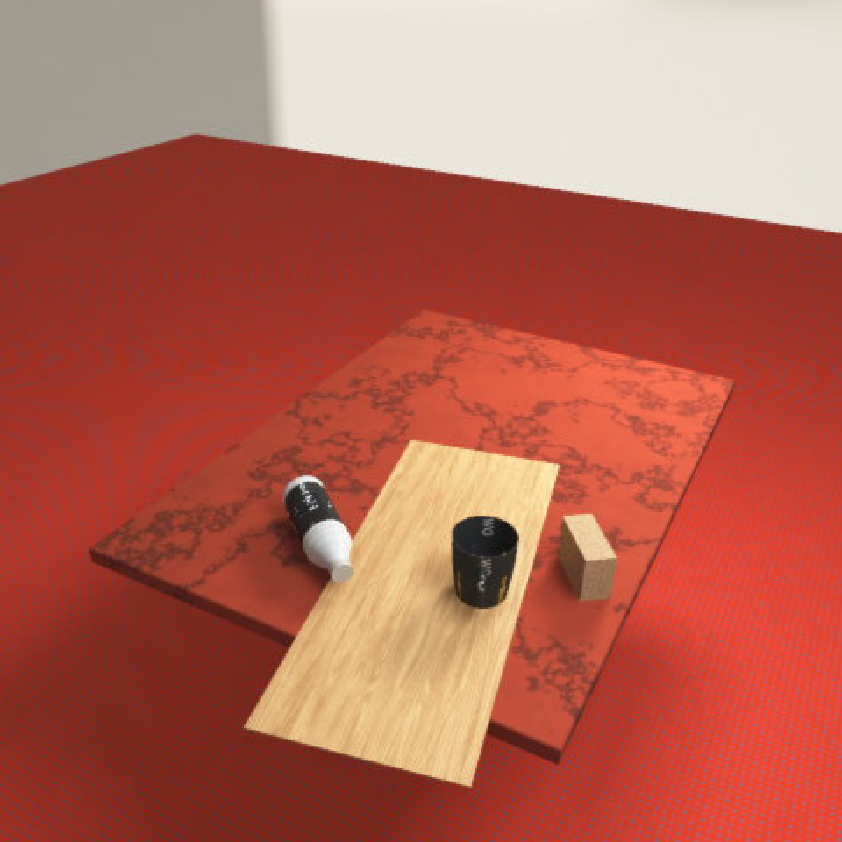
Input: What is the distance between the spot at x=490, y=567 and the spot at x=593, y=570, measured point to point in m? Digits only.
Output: 0.144
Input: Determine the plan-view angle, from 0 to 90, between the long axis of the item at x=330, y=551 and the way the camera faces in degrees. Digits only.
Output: 23
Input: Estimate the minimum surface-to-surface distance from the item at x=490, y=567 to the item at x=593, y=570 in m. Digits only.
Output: 0.083
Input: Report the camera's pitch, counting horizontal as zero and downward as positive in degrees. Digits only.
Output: 30
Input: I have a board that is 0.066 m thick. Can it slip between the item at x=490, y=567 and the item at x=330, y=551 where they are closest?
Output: yes
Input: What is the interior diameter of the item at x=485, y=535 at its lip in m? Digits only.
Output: 0.085
